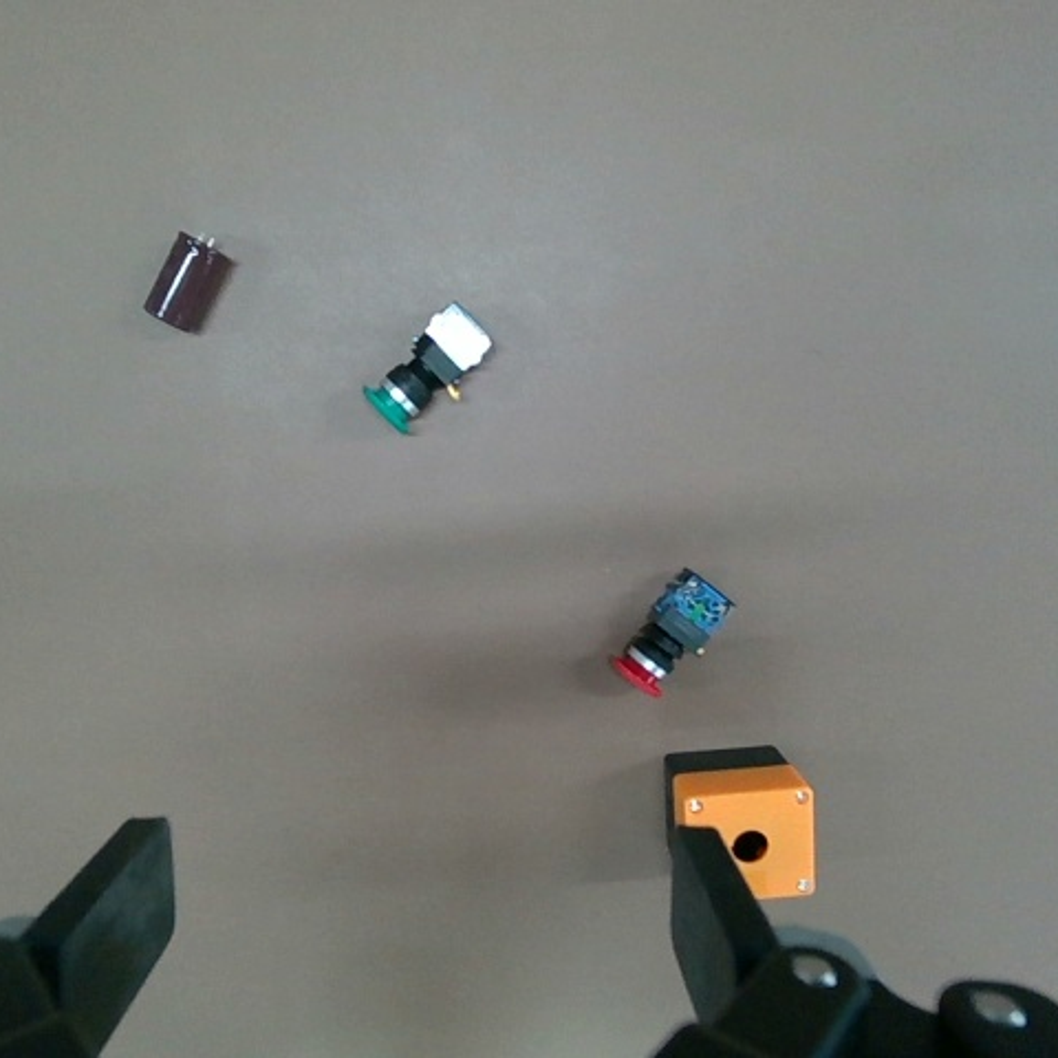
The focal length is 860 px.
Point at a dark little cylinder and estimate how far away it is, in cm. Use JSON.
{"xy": [195, 274], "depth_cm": 49.3}
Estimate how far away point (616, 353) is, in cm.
52.4
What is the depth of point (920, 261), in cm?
51.4
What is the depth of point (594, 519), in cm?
54.1
